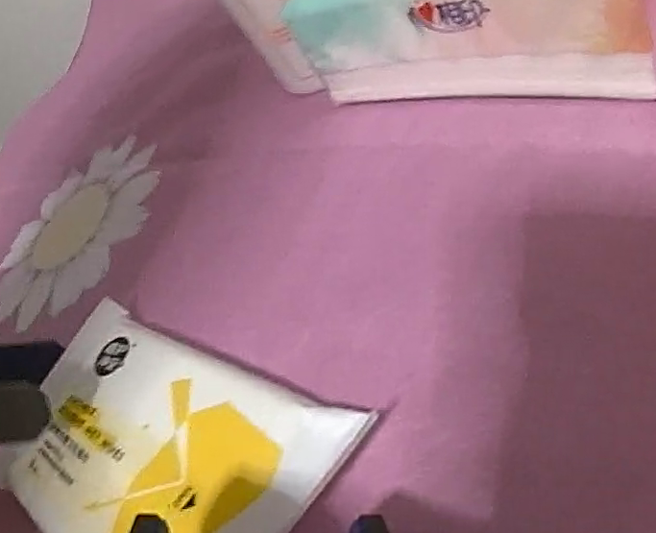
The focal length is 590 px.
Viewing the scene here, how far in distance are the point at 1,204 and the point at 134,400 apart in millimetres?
329

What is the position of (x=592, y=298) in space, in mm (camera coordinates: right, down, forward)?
(65, 5, 134)

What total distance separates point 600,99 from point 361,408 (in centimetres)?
12.7

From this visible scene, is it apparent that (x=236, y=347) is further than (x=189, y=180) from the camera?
No

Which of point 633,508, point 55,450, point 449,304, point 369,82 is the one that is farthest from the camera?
point 369,82

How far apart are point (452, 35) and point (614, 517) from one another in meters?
0.149

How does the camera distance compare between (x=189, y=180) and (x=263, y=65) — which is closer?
(x=189, y=180)

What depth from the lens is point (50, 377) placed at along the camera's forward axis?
201mm

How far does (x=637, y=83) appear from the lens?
0.525ft

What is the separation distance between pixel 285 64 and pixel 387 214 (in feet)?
0.358

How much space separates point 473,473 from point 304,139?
15.8 cm

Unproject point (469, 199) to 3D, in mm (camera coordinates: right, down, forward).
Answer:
(42, -21, 175)

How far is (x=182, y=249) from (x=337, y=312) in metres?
0.091

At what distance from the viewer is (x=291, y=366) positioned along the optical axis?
0.166 m

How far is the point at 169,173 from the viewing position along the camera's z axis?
0.283 m

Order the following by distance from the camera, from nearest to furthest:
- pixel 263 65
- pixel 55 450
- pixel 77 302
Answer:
pixel 55 450
pixel 77 302
pixel 263 65

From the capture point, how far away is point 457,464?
0.124 metres

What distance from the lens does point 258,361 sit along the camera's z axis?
0.570ft

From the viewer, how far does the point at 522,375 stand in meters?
0.130

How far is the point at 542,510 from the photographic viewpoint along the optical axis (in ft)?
0.355

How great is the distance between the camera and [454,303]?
0.153 m

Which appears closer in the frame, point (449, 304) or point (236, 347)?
point (449, 304)

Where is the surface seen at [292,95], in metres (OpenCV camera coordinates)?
(-0.015, -0.081, 0.271)
